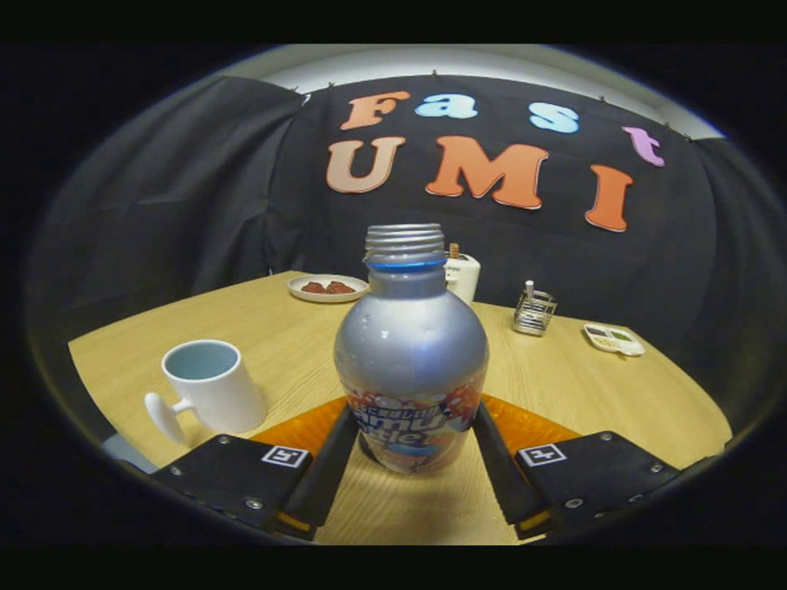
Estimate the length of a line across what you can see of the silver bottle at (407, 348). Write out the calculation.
True size: about 6.3 cm
Opposite edges: (334, 348), (489, 348)
Apparent size = 489 - 334 = 155 px
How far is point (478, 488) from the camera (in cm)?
16.1
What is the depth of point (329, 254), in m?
0.945
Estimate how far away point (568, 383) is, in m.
0.336
